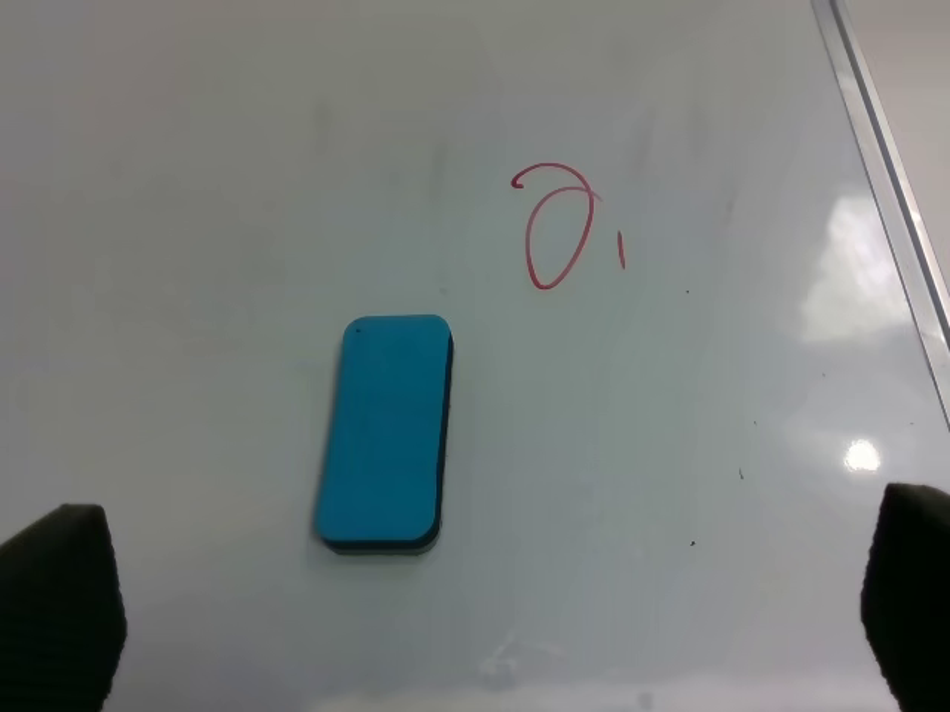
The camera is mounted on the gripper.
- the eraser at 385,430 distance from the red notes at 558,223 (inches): 5.8
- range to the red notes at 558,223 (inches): 18.2
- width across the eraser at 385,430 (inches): 2.1
